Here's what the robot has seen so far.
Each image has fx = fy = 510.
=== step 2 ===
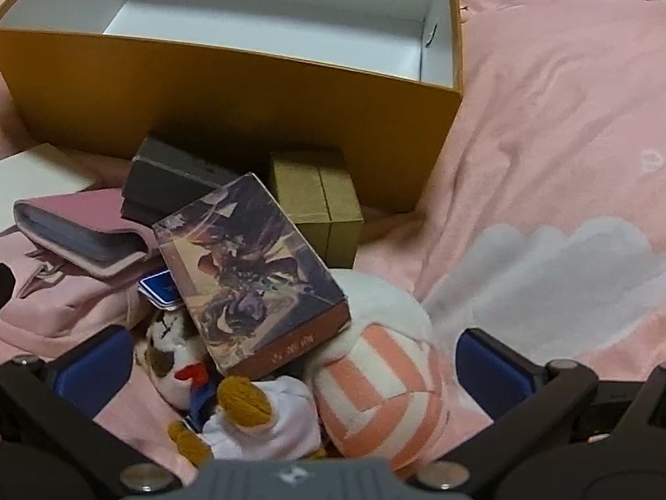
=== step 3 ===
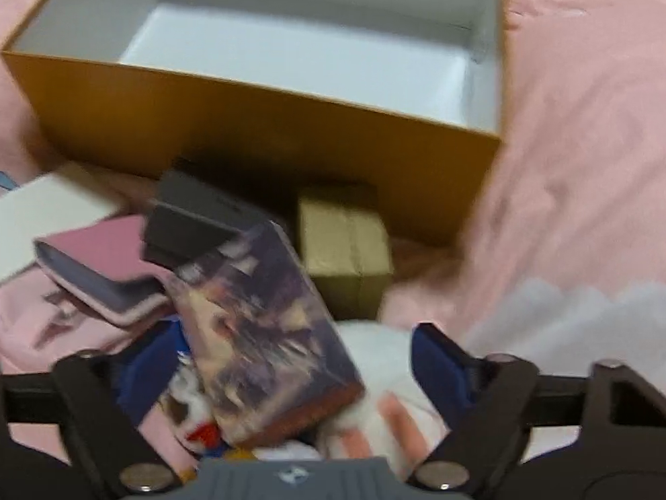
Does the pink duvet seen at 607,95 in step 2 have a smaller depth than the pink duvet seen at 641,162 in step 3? nope
